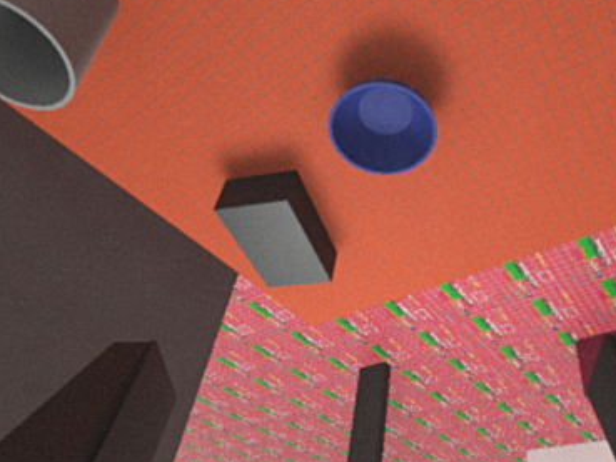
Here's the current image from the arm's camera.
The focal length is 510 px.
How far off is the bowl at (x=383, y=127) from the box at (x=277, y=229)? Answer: 0.136 m
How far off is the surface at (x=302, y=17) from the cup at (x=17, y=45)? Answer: 0.188 m
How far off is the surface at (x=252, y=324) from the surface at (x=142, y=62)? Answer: 1.936 m
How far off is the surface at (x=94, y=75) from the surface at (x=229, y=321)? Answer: 1.928 m
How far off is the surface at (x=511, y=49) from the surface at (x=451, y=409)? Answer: 2.577 m
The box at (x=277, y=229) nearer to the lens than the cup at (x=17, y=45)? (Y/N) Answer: N
